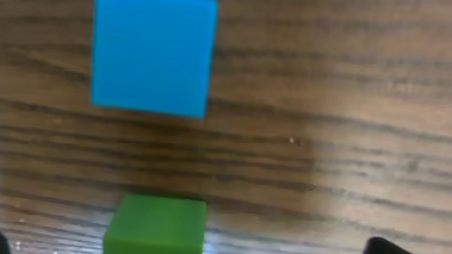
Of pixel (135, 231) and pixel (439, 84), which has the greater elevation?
The one that's higher is pixel (135, 231).
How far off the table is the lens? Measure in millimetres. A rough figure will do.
The lens's height over the table is 115 mm.
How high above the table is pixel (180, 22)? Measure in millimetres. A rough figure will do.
Relative to the table, the height of pixel (180, 22) is 24 mm.
